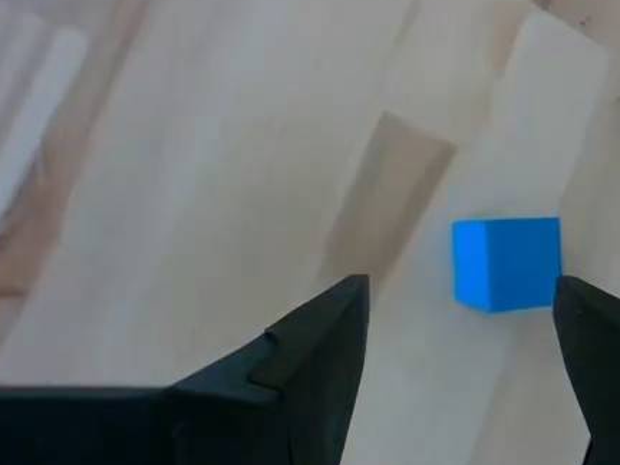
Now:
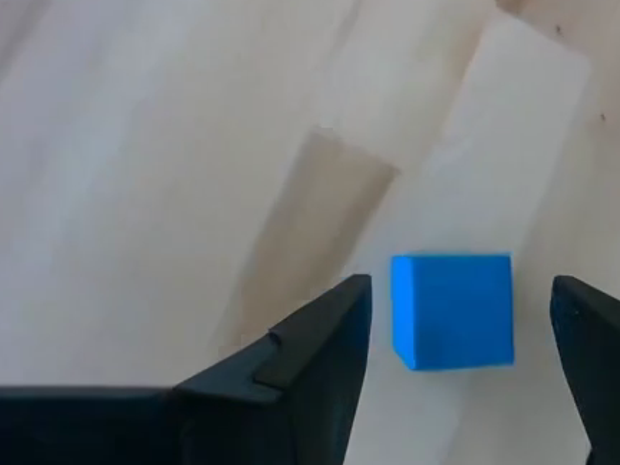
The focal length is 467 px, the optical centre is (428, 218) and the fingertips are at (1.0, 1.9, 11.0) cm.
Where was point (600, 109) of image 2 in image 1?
[617, 94]
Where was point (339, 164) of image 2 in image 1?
[408, 142]
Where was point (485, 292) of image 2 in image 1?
[536, 248]
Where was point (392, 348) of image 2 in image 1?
[455, 297]
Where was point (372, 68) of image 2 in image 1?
[430, 59]
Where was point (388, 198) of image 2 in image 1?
[449, 171]
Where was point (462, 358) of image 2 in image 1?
[518, 301]
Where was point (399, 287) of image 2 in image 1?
[462, 247]
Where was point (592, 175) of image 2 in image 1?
[611, 151]
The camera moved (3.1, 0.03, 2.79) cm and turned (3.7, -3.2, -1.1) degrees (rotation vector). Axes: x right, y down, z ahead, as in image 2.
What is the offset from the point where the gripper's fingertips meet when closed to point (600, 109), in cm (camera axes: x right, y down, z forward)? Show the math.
Same point in image 1: (617, 94)
Lens distortion: small
Corrected for the turn = (617, 94) rotated by (-3.7, 3.2, 1.1) degrees = (647, 127)
Shift in x = 647 - 600 = 47 px
Pixels from centre = 647 - 428 = 219 px
Depth = (focal length × move right - pixels from centre × move ahead) / shift = (467 × 3.1 - 219 × 2.79) / 47 = (1447.7 - 611.01) / 47 = 836.69 / 47 = 17.8 cm
Right of the camera = (x - centre x) × depth / focal length = (600 - 428) × 17.8 / 467 = 6.6 cm
Down from the camera = (y - centre y) × depth / focal length = (109 - 218) × 17.8 / 467 = -4.2 cm
Offset = (right, down, depth) - fingertips = (6.6, -4.2, 17.8) - (1.0, 1.9, 11.0) = (5.6, -6.1, 6.8) cm
Would closing now pinch that exact spot? no
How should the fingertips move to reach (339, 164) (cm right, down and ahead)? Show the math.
Same point in image 1: (408, 142)
Lens distortion: small
Corrected for the turn = (408, 142) rotated by (-3.7, 3.2, 1.1) degrees = (435, 173)
Shift in x = 435 - 339 = 96 px
Pixels from centre = 435 - 428 = 7 px
Depth = (focal length × move right - pixels from centre × move ahead) / shift = (467 × 3.1 - 7 × 2.79) / 96 = (1447.7 - 19.53) / 96 = 1428.17 / 96 = 14.9 cm
Right of the camera = (x - centre x) × depth / focal length = (339 - 428) × 14.9 / 467 = -2.8 cm
Down from the camera = (y - centre y) × depth / focal length = (164 - 218) × 14.9 / 467 = -1.7 cm
Offset = (right, down, depth) - fingertips = (-2.8, -1.7, 14.9) - (1.0, 1.9, 11.0) = (-3.8, -3.6, 3.9) cm
Would closing now pinch that exact spot? no
